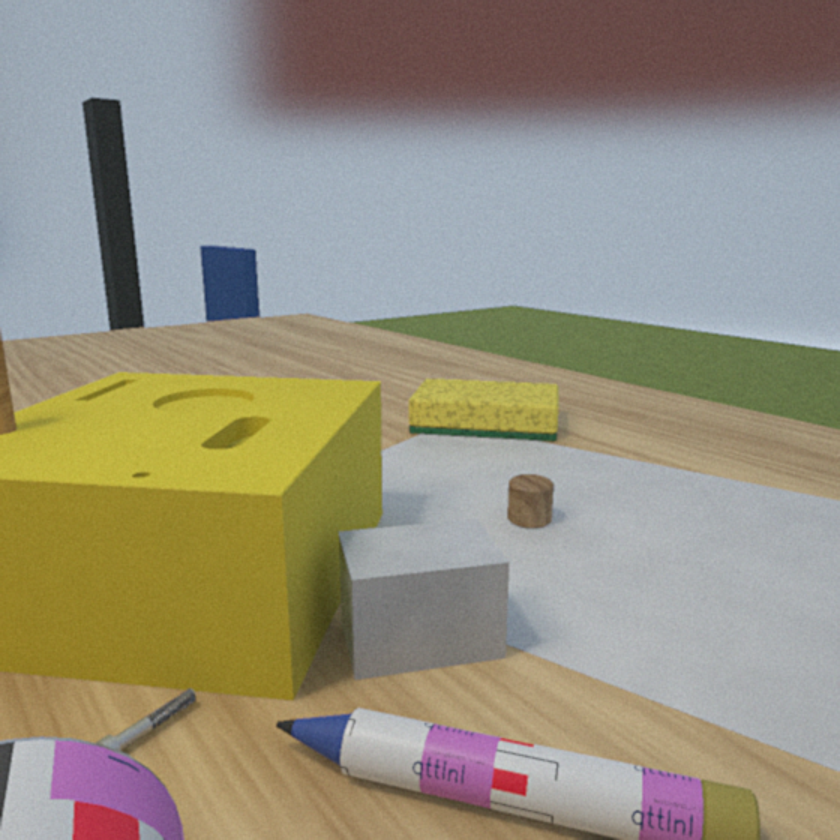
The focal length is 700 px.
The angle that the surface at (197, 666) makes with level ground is 90°.
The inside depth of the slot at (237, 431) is 0.9 cm.
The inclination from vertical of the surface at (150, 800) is 32°.
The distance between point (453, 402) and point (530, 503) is 16.8 cm.
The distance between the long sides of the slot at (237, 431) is 1.6 cm.
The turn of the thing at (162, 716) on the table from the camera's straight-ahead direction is 35°.
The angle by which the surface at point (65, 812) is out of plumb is 66°.
